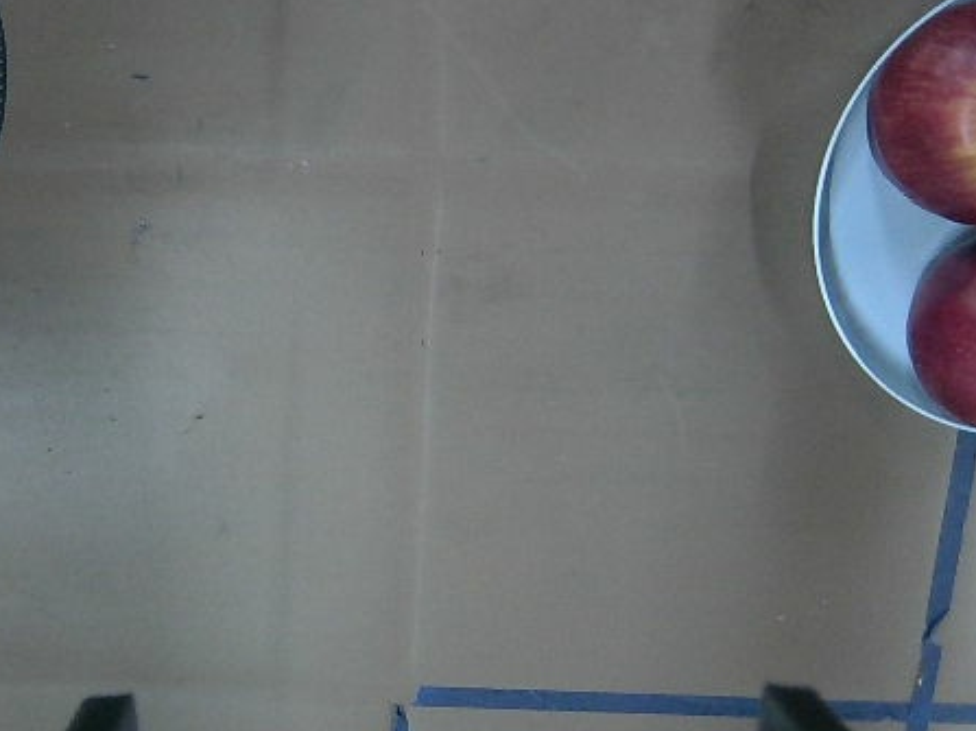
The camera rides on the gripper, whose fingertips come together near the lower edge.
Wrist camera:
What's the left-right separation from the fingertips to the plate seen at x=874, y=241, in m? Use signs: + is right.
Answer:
+0.191
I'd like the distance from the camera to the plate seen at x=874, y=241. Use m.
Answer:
0.408
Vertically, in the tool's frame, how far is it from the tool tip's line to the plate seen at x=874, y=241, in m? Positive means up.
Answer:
+0.073
